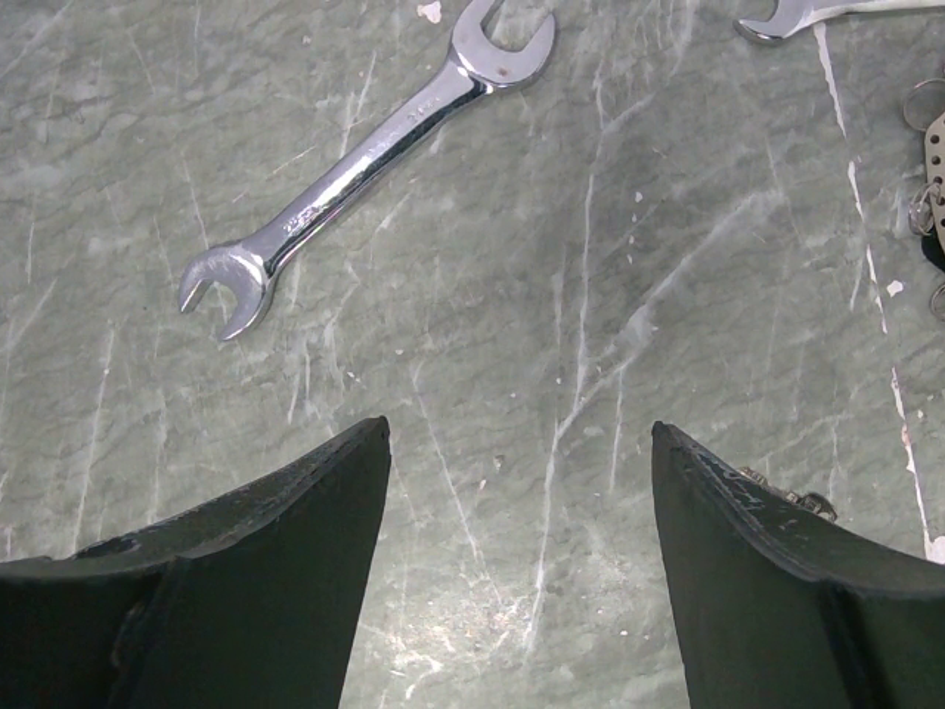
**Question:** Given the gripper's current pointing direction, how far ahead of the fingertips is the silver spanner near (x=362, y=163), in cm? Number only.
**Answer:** 19

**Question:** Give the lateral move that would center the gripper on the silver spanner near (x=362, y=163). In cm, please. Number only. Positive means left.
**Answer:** 8

